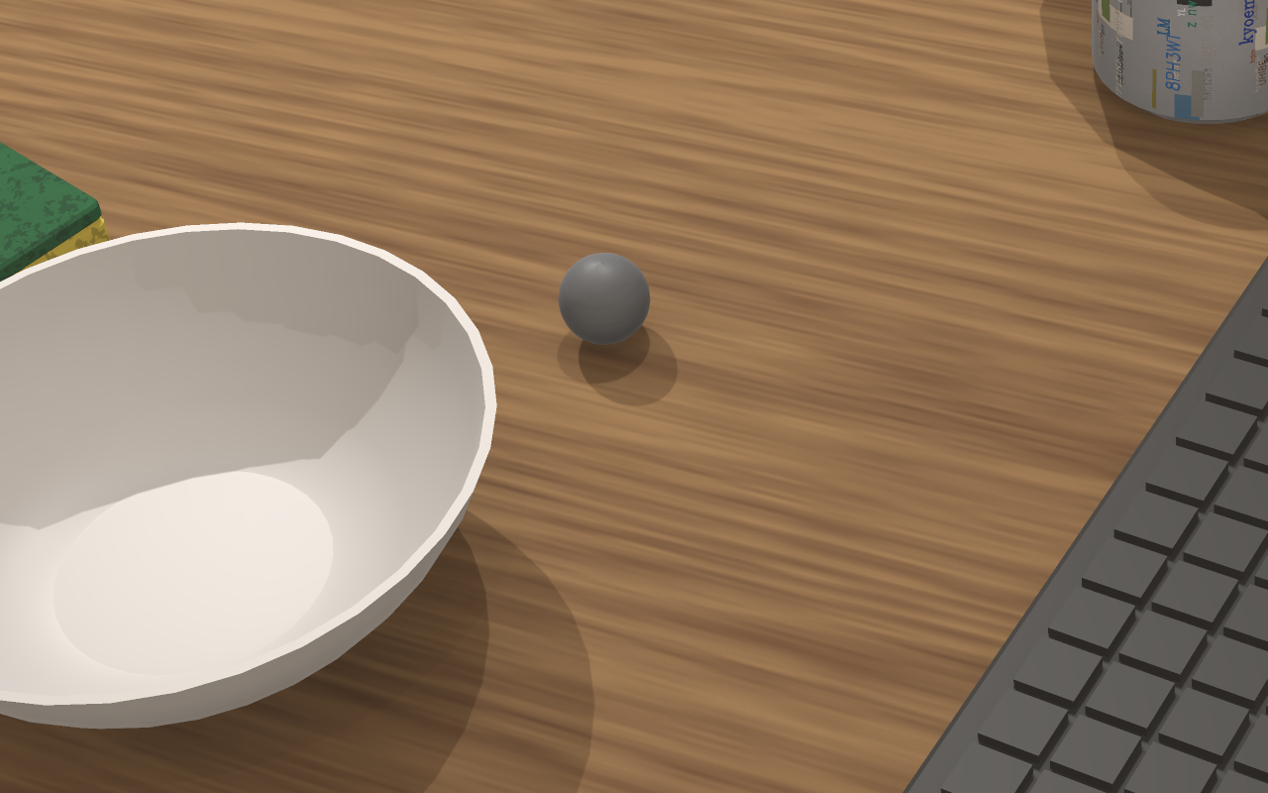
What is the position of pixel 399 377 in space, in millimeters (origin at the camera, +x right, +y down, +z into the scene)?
(-65, -5, 759)

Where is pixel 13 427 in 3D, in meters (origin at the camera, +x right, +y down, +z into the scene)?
(-0.175, 0.009, 0.771)

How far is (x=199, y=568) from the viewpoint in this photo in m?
0.745

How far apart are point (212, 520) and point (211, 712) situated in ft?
0.326

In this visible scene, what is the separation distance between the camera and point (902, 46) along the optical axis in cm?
89.4

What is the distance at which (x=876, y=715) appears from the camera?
2.241 ft

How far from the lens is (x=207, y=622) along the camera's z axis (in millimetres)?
730

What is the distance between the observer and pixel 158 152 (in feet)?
2.952

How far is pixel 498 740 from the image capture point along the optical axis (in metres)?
0.691

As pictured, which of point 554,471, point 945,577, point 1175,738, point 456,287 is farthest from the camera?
point 456,287

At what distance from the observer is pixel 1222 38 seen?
815mm

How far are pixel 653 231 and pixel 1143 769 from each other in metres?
0.267

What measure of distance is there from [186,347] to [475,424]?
113 mm

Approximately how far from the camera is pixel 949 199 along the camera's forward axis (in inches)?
32.74

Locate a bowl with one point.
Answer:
(221,465)

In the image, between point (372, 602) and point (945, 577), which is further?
point (945, 577)

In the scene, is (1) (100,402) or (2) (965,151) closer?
(1) (100,402)

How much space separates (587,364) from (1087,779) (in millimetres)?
219
